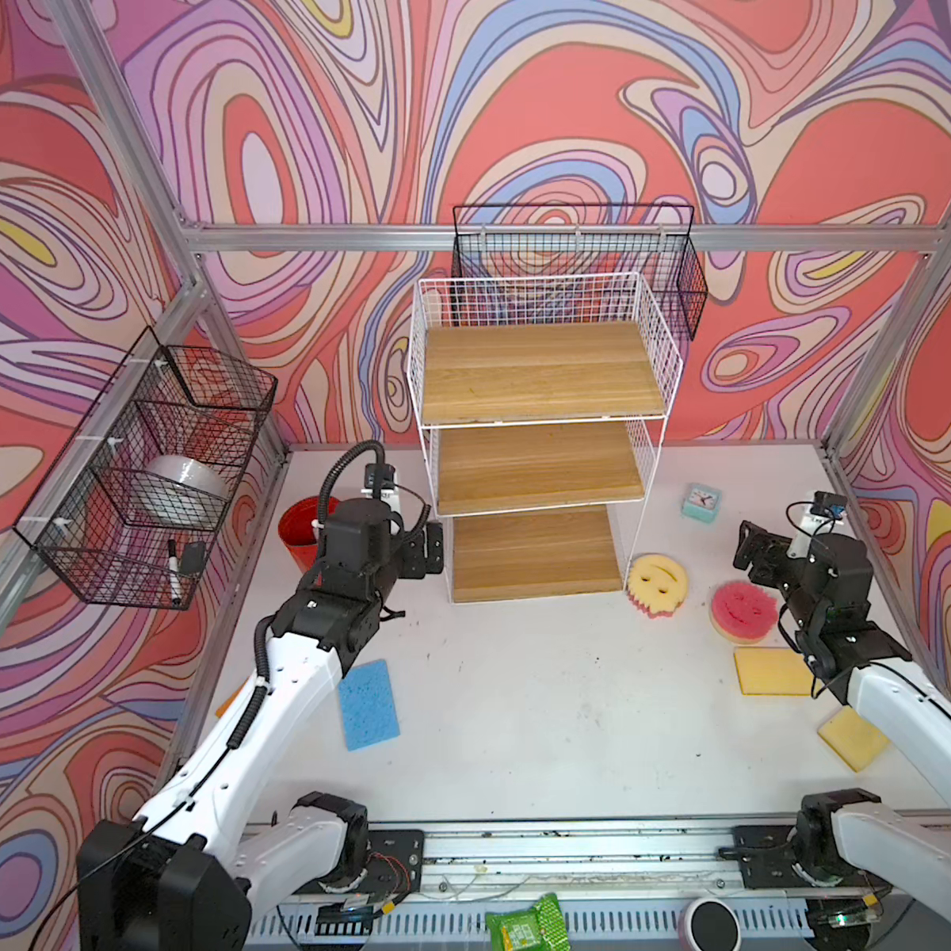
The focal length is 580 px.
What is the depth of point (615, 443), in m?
0.899
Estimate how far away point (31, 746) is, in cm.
64.1
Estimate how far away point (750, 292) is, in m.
1.042
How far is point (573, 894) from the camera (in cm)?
73.0
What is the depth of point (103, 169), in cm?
77.5
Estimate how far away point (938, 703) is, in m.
0.527
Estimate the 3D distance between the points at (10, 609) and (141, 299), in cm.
48.0
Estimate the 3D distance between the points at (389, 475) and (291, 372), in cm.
57.8
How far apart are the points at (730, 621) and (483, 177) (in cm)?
79.8
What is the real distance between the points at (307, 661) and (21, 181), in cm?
63.6
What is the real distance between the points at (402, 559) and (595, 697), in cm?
39.7
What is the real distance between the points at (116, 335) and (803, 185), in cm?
101.1
